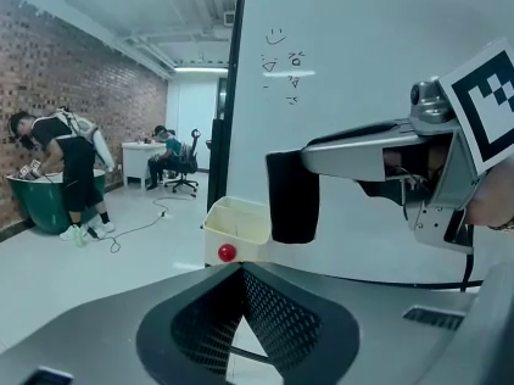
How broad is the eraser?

5.2 centimeters

